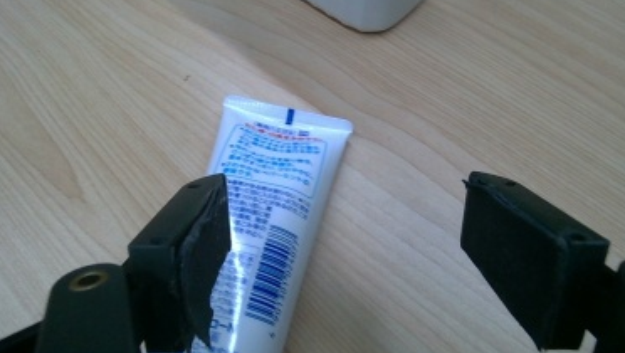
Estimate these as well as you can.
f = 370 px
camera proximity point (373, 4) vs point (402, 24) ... point (373, 4)
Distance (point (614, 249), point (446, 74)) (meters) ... 0.11
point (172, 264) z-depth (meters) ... 0.06
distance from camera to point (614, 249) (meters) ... 0.16
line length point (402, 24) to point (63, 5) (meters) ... 0.20
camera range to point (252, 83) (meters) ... 0.19
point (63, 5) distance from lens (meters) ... 0.21
